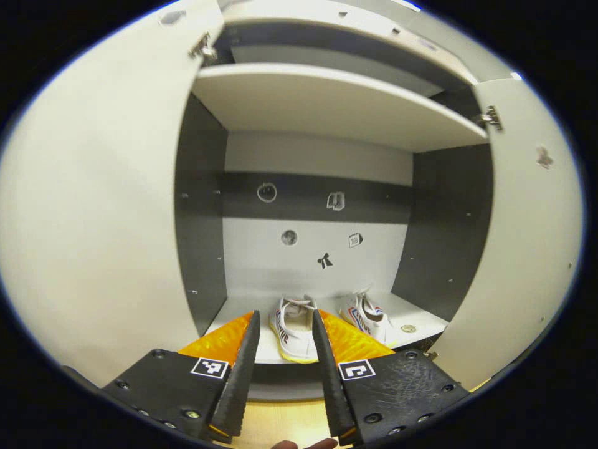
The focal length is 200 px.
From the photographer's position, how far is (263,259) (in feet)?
1.523

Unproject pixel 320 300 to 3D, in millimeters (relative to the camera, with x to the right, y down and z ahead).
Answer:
(57, 227, 487)

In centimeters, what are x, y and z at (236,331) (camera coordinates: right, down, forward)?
(-4.2, 8.1, 11.0)

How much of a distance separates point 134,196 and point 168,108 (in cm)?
9.6

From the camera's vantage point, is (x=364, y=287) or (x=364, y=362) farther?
(x=364, y=287)

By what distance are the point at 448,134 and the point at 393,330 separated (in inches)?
15.20

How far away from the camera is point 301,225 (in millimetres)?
455

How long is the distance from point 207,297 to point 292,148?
38.0 centimetres

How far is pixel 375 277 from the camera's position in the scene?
0.511 metres

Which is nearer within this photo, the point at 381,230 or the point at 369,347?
the point at 369,347

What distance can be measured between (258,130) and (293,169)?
13.1 centimetres

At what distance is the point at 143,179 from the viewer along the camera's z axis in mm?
113

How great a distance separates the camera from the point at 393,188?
45.4 centimetres

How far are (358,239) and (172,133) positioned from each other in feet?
1.477

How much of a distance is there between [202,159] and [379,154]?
0.391 meters

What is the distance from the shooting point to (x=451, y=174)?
31.3 cm

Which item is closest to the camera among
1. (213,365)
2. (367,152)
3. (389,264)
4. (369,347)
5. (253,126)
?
(213,365)

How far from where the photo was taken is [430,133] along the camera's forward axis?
0.892ft

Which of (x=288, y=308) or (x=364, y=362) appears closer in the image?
(x=364, y=362)

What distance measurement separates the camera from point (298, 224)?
17.84 inches

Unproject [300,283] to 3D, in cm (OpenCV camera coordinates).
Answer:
(0.4, 17.1, 48.9)

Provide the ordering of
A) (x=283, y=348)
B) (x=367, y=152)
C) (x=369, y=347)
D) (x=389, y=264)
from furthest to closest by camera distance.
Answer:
(x=389, y=264)
(x=367, y=152)
(x=283, y=348)
(x=369, y=347)

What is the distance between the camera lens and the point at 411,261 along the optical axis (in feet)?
1.493
